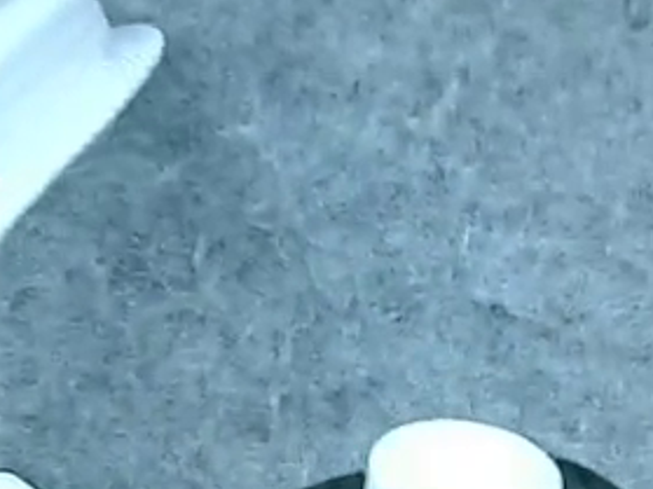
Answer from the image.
How far does the camera sit from the spot at pixel (593,354)? Round it.
0.21 m.

Measure the spot at pixel (520,188) to the spot at pixel (19,253), straight line. Round it.
0.11 m.

Please tell me whether the spot at pixel (64,429) or the spot at pixel (520,188) is farther from the camera.
The spot at pixel (64,429).

How far does the camera sit from the spot at pixel (76,281)? Round it.
0.23 m.

What's the distance between the spot at pixel (108,300) and the spot at pixel (64,429)? Round it.
0.03 m.

closer to camera: the spot at pixel (108,300) or the spot at pixel (424,476)?
The spot at pixel (424,476).

What is the Euclidean distance between the spot at pixel (593,354) and the spot at pixel (424,476)? Round it.
0.11 m.

